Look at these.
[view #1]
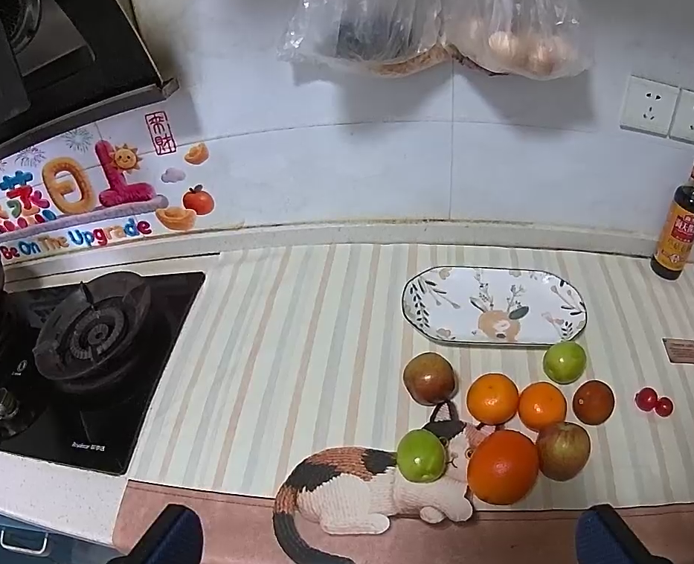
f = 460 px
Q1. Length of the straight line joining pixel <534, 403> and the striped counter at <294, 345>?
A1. 348 mm.

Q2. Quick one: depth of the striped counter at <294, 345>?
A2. 663 mm.

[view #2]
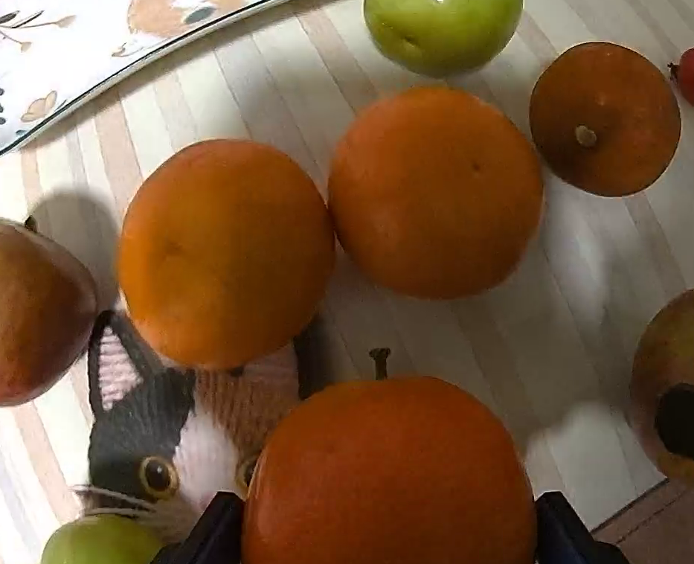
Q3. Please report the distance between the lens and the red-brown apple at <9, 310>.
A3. 109 mm.

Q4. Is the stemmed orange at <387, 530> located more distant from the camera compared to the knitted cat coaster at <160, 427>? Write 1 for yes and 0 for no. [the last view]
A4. 0

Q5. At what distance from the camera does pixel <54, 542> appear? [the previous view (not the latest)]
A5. 537 mm.

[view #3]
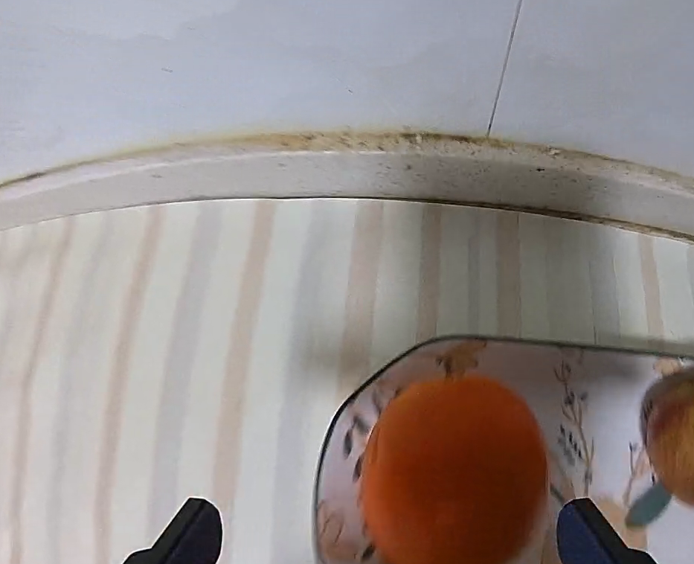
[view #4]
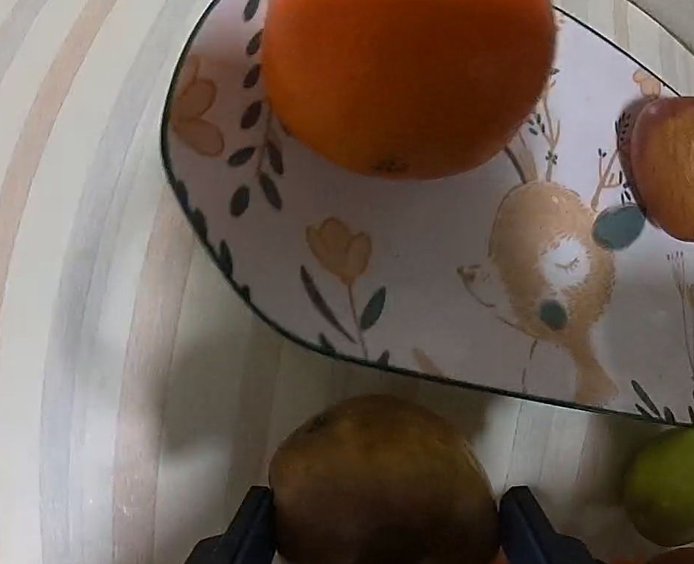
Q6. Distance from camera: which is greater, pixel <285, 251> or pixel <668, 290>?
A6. Pixel <668, 290>.

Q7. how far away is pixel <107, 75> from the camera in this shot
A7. 136 mm.

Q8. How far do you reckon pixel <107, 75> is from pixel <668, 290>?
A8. 249 mm.

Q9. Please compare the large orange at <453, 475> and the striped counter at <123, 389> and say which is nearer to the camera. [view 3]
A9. The large orange.

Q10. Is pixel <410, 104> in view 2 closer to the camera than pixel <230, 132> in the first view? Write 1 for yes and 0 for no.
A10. 1

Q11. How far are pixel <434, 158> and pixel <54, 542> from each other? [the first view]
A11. 871 mm.

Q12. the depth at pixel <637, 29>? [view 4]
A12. 206 mm.

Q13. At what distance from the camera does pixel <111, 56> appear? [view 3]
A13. 190 mm.

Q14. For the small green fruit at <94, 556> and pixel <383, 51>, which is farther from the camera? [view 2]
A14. Pixel <383, 51>.

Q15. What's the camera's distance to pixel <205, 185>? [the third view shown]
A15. 276 mm.

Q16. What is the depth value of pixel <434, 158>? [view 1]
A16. 704 mm.

